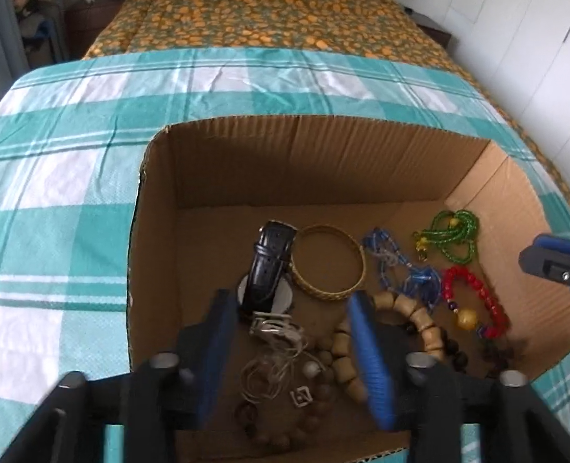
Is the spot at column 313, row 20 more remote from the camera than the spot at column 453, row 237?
yes

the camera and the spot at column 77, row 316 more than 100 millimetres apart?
yes

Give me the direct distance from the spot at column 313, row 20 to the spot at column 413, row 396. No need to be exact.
~1676 millimetres

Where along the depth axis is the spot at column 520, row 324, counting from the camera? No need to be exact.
~222 millimetres

